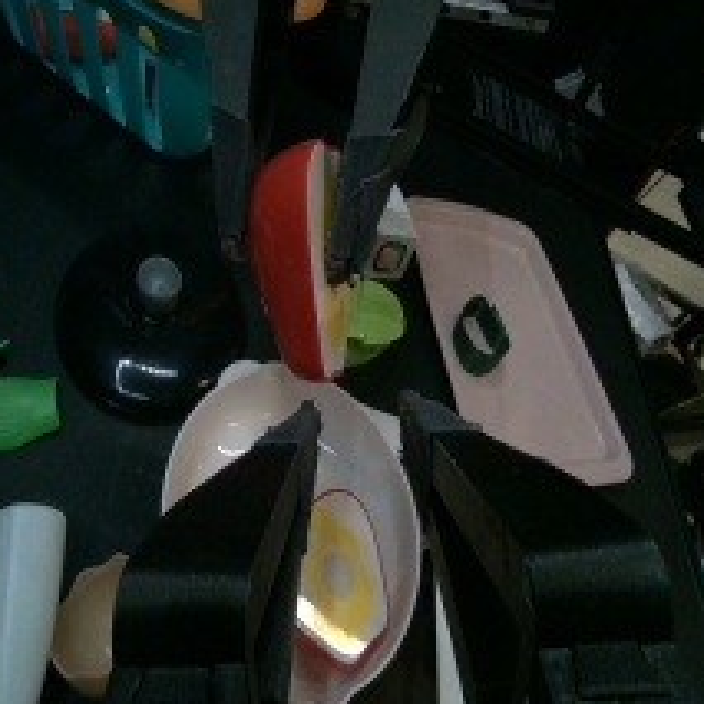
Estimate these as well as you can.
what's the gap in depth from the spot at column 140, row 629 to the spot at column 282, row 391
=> 19.0 cm
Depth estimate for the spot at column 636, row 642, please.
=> 7.2 cm
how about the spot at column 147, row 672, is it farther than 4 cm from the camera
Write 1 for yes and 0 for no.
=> 1
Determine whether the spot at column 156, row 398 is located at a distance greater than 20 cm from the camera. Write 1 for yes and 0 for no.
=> 1
